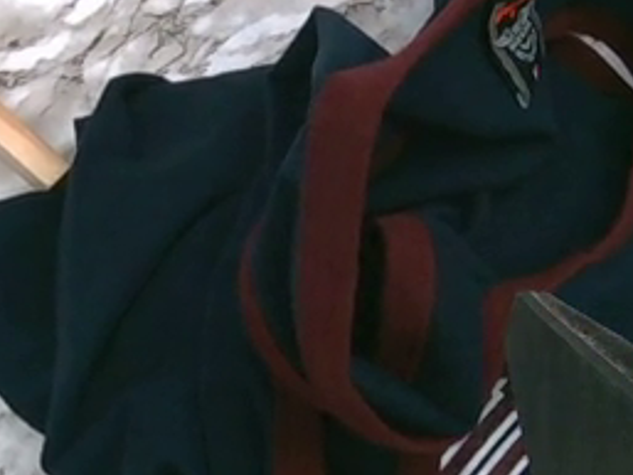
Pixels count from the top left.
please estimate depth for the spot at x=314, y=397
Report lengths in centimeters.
27.6 cm
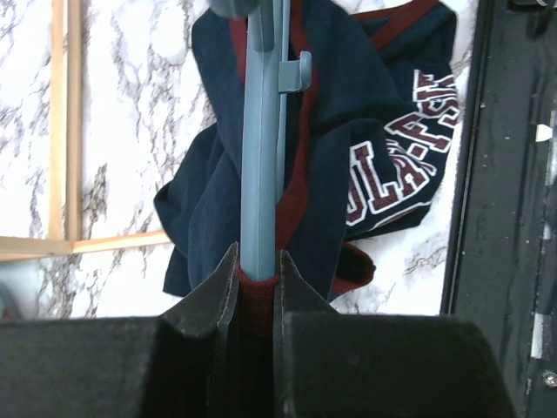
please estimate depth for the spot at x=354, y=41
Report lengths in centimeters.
28.7 cm
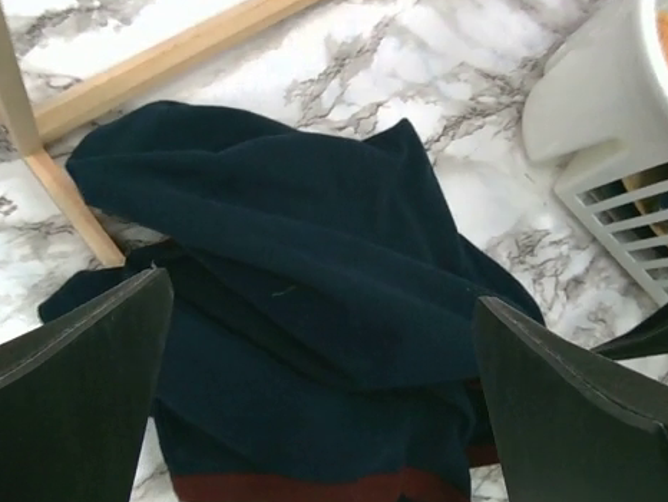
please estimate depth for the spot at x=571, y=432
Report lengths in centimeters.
8.7 cm
